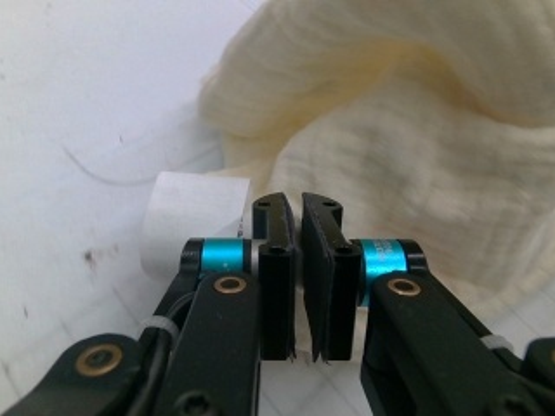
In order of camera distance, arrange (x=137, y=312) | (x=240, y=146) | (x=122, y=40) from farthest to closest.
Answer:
(x=122, y=40)
(x=240, y=146)
(x=137, y=312)

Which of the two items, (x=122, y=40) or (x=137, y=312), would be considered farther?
(x=122, y=40)

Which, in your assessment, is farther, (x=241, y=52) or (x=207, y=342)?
(x=241, y=52)

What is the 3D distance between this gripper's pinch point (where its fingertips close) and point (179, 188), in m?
0.038

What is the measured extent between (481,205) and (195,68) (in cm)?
15.9

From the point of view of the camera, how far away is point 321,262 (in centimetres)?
8.2

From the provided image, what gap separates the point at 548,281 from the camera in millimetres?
171

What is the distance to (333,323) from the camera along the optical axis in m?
0.080

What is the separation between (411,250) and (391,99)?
0.168 ft

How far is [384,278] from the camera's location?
2.93 inches

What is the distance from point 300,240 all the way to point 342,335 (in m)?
0.028

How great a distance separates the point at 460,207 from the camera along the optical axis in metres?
0.109

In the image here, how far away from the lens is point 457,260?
0.414 ft

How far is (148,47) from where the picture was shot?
20.5 cm

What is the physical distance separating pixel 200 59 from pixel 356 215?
13.5 cm

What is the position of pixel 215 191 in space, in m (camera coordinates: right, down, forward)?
(-0.019, -0.005, 0.117)

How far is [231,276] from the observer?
0.073m

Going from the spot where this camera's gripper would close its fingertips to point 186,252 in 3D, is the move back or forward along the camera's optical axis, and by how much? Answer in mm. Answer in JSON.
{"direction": "back", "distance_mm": 30}

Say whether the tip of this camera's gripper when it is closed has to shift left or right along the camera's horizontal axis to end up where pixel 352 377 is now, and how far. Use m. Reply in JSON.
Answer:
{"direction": "right", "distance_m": 0.023}

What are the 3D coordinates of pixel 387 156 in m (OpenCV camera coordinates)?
(0.033, -0.015, 0.115)

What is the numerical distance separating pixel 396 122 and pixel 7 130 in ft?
0.533

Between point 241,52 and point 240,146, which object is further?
point 240,146

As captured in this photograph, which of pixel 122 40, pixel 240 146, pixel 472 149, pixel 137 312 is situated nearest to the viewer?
pixel 472 149

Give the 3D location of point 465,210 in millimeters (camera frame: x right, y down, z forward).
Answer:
(53, 1, 109)

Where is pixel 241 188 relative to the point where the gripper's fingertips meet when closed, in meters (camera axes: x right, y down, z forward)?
(-0.014, -0.014, 0.002)

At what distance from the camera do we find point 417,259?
82 millimetres

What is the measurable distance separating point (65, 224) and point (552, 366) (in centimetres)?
15.1
